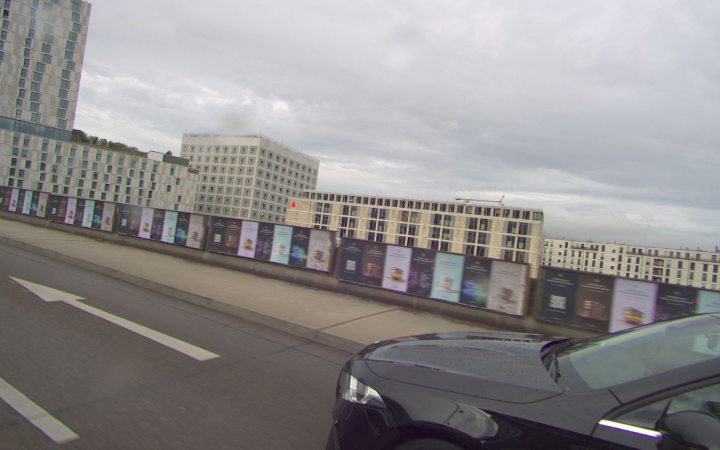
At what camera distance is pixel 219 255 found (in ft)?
34.0

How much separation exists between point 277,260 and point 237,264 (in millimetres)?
1263

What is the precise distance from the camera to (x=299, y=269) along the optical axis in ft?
30.3

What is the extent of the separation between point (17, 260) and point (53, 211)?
7090mm

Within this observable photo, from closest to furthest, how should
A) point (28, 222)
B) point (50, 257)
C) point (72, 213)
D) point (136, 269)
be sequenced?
1. point (136, 269)
2. point (50, 257)
3. point (72, 213)
4. point (28, 222)

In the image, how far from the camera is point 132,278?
7.53m

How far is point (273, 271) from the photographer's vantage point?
9.53 meters

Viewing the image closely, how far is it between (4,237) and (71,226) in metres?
3.14

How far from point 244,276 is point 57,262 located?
390 centimetres

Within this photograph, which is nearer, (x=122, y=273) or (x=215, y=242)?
(x=122, y=273)

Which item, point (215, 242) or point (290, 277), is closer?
point (290, 277)

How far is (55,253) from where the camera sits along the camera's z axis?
906cm

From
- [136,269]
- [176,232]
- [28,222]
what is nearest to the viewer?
[136,269]

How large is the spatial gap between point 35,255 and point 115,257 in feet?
5.49

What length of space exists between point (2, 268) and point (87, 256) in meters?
1.93

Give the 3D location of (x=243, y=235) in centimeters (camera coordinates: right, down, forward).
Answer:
(-296, 25, 997)

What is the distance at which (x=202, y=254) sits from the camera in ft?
34.8

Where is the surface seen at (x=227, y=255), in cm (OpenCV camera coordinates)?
(-346, 76, 1025)

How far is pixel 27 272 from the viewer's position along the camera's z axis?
23.4ft

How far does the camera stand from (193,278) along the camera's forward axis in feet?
26.4

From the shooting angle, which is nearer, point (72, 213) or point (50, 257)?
point (50, 257)

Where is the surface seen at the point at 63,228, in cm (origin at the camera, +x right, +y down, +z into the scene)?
(-1026, 12, 1364)

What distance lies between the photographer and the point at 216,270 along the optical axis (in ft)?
31.0
